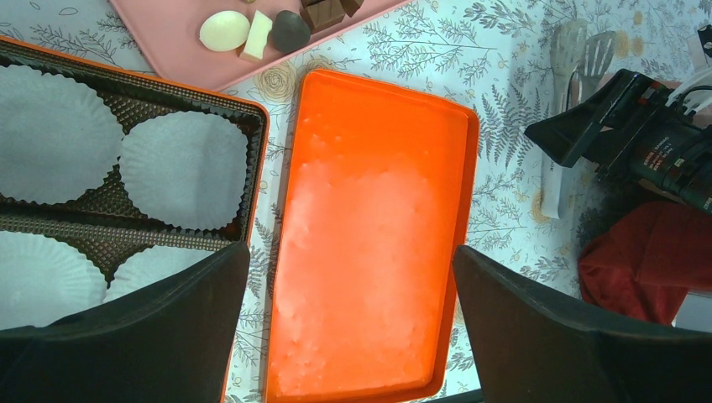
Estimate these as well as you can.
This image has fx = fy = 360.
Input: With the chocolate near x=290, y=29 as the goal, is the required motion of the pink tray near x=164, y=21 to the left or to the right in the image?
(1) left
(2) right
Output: 2
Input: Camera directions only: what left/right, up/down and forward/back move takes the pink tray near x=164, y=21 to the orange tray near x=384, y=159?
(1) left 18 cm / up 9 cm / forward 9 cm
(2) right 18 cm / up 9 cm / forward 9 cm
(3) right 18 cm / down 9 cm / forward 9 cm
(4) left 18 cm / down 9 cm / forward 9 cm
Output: 3
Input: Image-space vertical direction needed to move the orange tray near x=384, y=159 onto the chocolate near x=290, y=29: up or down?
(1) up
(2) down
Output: 1
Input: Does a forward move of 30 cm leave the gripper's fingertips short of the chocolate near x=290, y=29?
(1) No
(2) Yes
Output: 1
